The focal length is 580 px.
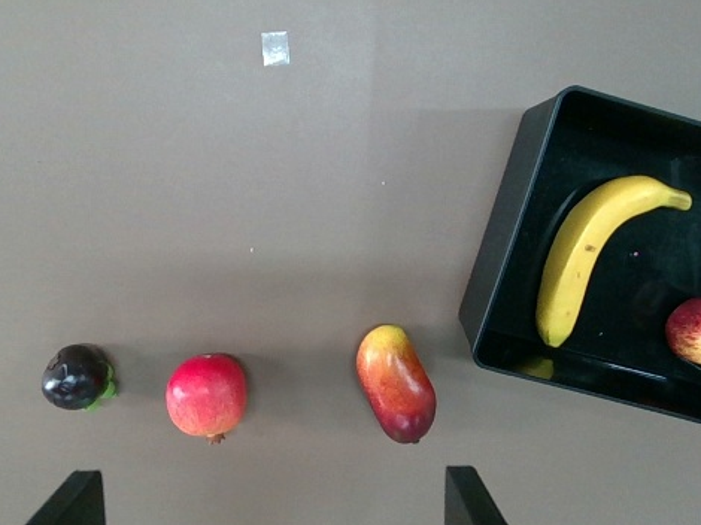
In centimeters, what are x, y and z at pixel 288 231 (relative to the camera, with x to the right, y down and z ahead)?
(-6.2, -3.0, 56.5)

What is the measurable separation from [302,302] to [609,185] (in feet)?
1.020

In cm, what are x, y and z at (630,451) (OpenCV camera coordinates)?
(29.9, 20.3, 63.7)

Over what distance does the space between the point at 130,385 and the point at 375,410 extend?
0.254 metres

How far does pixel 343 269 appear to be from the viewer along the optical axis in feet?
1.892

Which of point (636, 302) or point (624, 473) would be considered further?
point (624, 473)

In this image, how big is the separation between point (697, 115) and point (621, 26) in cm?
11.4

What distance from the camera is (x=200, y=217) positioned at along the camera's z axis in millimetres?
557

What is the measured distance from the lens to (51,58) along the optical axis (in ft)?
1.703

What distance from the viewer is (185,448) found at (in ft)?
1.990

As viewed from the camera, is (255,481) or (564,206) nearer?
(564,206)

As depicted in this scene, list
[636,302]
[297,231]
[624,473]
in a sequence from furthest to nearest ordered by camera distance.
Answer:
1. [624,473]
2. [636,302]
3. [297,231]

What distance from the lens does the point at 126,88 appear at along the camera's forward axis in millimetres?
528

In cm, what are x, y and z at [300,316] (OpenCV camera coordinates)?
(-5.2, 5.5, 58.4)

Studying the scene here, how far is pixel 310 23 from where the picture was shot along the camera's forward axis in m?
0.528

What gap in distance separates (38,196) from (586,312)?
560mm

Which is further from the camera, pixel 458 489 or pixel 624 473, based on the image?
pixel 624 473

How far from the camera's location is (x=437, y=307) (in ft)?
1.940

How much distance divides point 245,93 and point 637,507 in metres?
0.607

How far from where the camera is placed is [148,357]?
58.3cm

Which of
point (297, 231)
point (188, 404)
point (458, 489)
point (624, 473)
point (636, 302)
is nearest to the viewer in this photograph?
point (458, 489)

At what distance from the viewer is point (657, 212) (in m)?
0.585

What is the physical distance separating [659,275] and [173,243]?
488 mm
